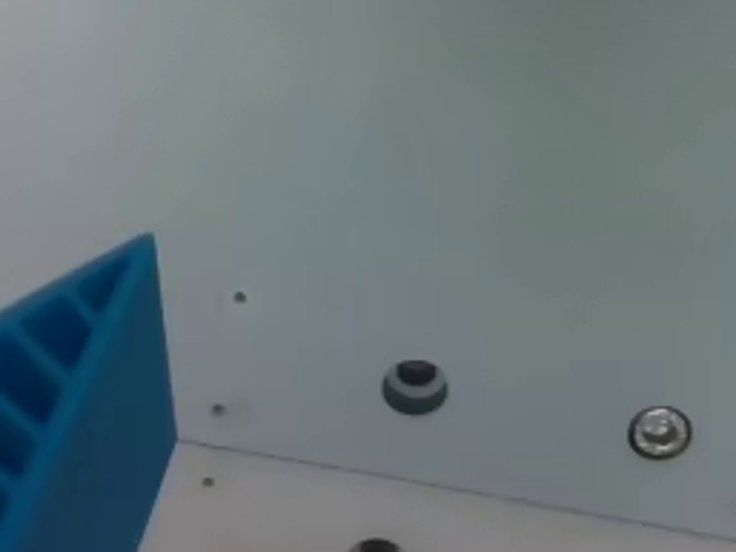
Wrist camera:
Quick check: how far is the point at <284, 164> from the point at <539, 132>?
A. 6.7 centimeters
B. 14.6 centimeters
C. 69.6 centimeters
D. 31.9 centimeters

A. 6.7 centimeters

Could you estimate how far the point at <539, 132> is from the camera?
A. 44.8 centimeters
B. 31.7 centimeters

A. 44.8 centimeters

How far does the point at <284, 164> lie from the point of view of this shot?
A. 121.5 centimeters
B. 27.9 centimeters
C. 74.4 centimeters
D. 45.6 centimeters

D. 45.6 centimeters

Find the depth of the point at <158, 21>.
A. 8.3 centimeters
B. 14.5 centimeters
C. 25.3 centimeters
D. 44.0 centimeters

D. 44.0 centimeters

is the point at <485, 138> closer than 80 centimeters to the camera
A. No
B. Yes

B. Yes

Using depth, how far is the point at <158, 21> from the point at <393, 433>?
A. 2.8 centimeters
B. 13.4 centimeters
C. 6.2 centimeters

B. 13.4 centimeters

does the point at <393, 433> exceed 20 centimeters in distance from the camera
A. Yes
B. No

A. Yes

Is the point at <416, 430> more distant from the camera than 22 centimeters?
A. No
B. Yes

B. Yes

